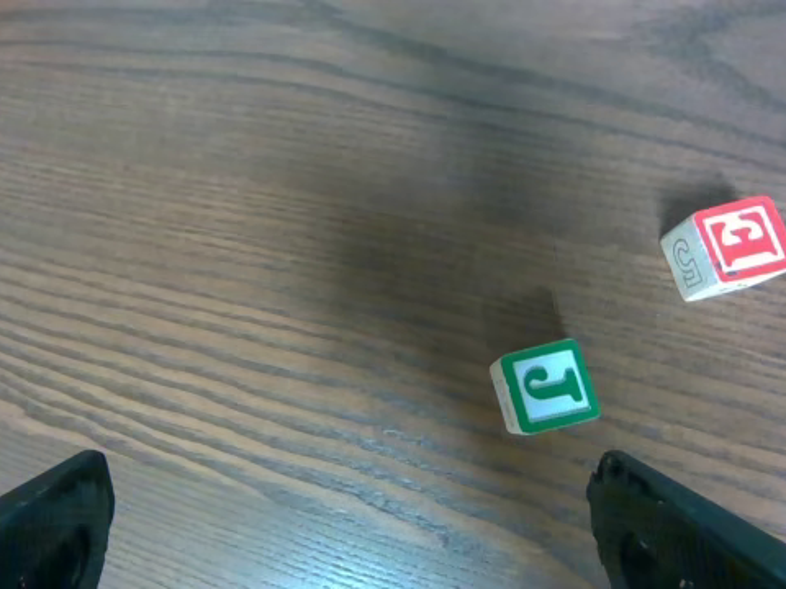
(1) Printing this photo line by line beginning at the top, would the green block seen at [541, 377] start printing later than the red-lettered block seen at [729, 251]?
Solution: yes
(2) To slide the red-lettered block seen at [729, 251] toward the centre of the photo, which side of it should I push, left or right?
Solution: right
(3) Swinging the camera left or right: which one points it more at the green block seen at [541, 377]?
Solution: right
(4) For an arm entering from the right edge of the camera's view, which of the red-lettered block seen at [729, 251] or the green block seen at [541, 377] is first in line?
Solution: the red-lettered block
